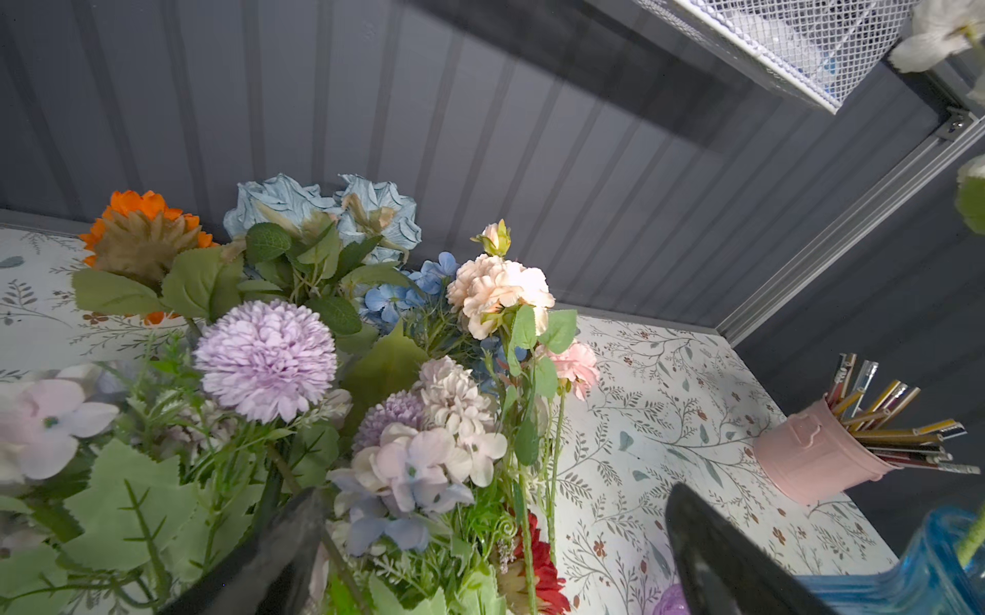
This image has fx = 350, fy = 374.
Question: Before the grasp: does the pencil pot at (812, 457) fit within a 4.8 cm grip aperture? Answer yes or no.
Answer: no

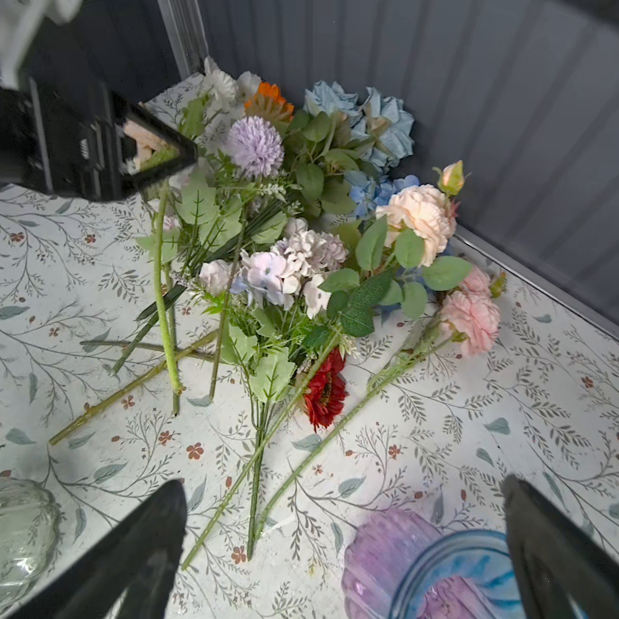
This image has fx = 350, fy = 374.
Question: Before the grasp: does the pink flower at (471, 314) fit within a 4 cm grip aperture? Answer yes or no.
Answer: no

